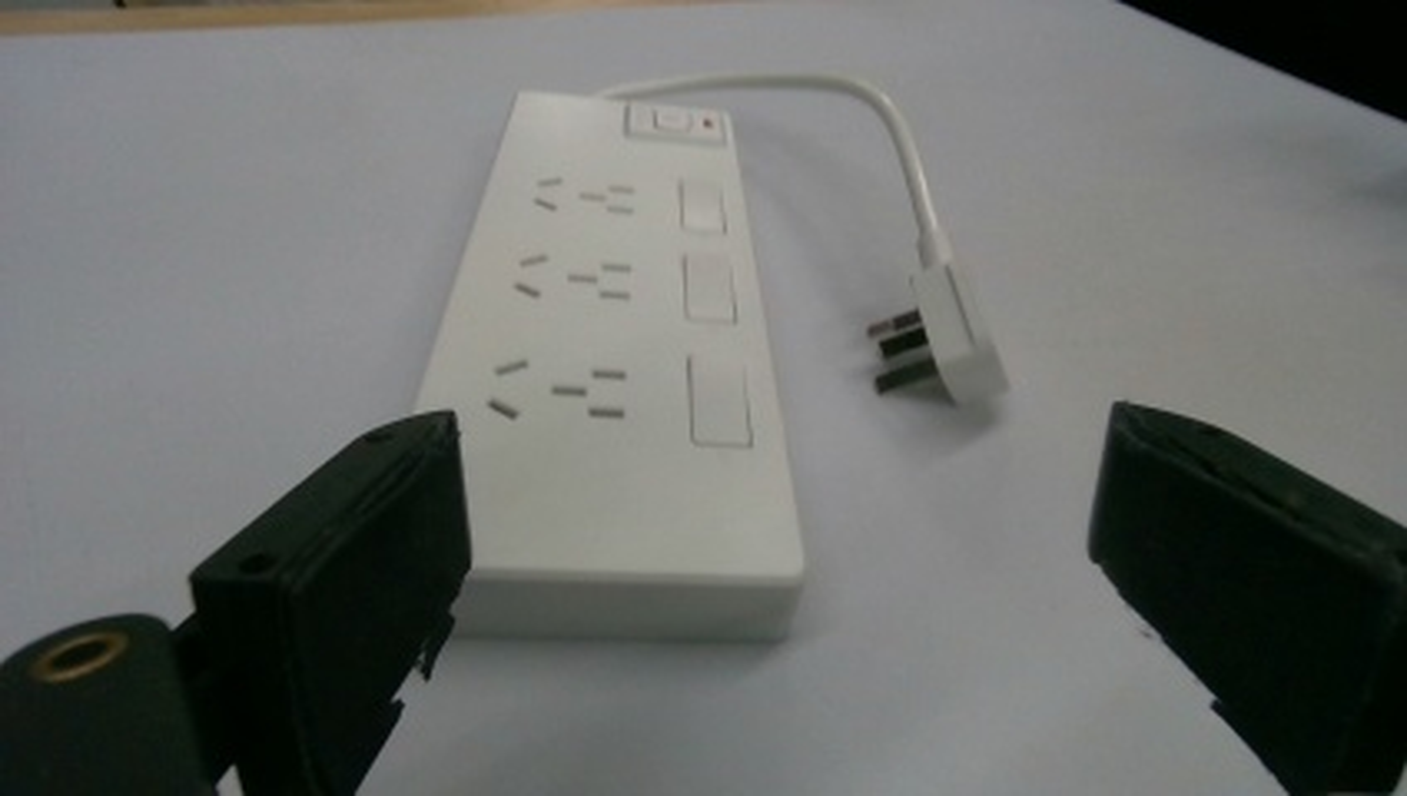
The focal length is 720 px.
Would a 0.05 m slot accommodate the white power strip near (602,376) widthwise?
No
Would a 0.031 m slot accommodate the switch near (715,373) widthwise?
Yes
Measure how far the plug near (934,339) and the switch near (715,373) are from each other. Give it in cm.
Looks like 6.4 cm.
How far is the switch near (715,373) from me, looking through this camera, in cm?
18.0 cm.
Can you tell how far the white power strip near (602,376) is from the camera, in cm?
Looks like 17.4 cm.
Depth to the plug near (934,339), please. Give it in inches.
Somewhere near 7.8 in.
